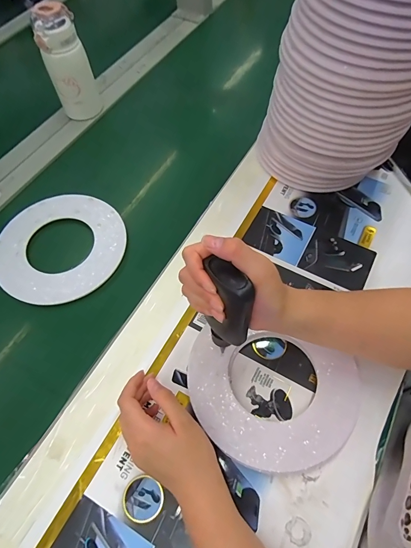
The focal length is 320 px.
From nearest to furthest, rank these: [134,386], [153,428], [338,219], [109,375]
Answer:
1. [153,428]
2. [134,386]
3. [109,375]
4. [338,219]

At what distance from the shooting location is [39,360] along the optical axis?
0.441m

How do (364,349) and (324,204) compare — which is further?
(324,204)

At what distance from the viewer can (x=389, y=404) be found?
1.219 ft

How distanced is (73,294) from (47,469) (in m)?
0.212

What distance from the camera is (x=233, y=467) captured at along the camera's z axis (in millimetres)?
345

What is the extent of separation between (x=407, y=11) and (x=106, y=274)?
1.421 feet

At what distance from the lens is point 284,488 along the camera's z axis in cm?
33.3

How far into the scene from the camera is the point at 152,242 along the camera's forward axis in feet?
1.853

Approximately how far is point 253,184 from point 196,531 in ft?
1.518

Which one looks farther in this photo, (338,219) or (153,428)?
(338,219)

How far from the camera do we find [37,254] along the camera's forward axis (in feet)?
1.606

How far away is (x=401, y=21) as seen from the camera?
1.039 ft

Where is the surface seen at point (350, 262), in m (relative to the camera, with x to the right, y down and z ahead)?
(0.209, -0.016, 0.468)

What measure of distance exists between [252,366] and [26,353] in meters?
0.305

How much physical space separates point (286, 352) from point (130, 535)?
260mm

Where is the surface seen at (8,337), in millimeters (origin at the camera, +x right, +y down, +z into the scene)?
(-272, 88, 443)

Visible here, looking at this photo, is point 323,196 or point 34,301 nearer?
point 34,301

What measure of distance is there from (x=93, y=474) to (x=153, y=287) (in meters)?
0.234

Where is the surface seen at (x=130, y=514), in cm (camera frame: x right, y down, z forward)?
(-7.8, 25.0, 32.5)

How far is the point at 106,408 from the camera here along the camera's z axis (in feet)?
1.249

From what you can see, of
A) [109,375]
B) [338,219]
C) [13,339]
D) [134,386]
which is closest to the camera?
[134,386]

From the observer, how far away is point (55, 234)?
0.509 m
